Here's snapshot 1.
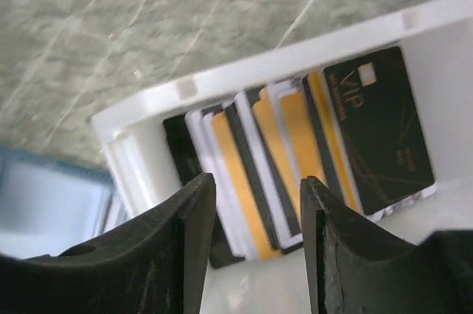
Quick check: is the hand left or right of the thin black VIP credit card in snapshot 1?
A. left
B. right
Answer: A.
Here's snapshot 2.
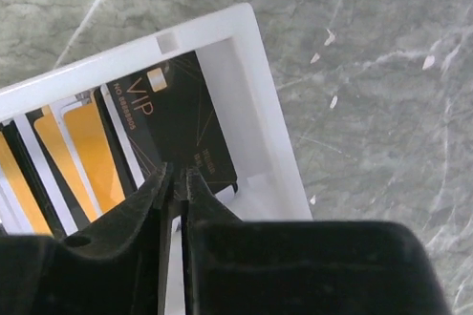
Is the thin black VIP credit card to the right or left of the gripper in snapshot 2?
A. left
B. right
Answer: A.
